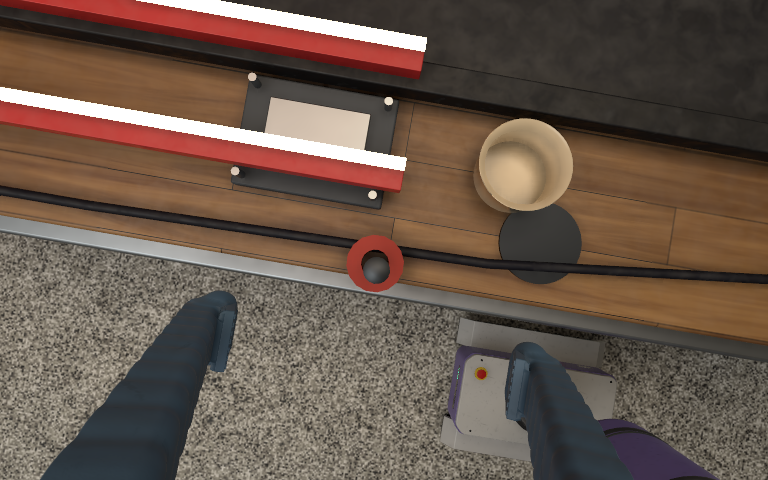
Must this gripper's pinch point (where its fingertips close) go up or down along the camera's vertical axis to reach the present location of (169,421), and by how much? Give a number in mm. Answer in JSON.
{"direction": "up", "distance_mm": 29}

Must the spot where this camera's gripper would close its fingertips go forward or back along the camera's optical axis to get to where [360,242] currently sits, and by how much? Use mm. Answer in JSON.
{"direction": "forward", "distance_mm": 491}

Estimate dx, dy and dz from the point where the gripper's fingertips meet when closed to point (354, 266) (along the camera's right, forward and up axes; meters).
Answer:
(-0.047, 0.490, 0.027)

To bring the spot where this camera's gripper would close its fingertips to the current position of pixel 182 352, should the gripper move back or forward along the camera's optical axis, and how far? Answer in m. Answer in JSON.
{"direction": "back", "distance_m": 0.128}

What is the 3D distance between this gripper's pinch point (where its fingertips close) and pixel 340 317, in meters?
1.463

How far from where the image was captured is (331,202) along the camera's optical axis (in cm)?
83.5

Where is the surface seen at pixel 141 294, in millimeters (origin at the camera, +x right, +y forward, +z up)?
(-1010, 1712, -227)

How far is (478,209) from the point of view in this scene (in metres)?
0.840

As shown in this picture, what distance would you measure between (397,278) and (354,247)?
3.98 inches

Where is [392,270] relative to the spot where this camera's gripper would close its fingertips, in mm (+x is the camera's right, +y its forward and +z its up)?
(25, 491, 20)

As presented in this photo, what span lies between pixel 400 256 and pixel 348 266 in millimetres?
101

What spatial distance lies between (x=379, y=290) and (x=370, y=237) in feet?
0.336

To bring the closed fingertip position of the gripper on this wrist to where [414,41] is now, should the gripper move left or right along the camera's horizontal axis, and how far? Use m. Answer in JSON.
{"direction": "right", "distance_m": 0.063}

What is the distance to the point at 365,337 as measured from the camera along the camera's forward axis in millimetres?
1724

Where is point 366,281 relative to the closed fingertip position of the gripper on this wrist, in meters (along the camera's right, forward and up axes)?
(-0.025, 0.489, -0.001)

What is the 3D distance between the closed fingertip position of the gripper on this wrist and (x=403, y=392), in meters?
1.538

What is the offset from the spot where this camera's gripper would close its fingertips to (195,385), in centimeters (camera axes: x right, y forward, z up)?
(-5.9, -14.5, 2.5)

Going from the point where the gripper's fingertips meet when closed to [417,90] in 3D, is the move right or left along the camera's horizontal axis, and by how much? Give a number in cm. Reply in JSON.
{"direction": "right", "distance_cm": 7.2}

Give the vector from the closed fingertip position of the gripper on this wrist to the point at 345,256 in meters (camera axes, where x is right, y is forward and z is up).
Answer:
(-0.069, 0.540, 0.044)

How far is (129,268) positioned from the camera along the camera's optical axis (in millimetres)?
1713
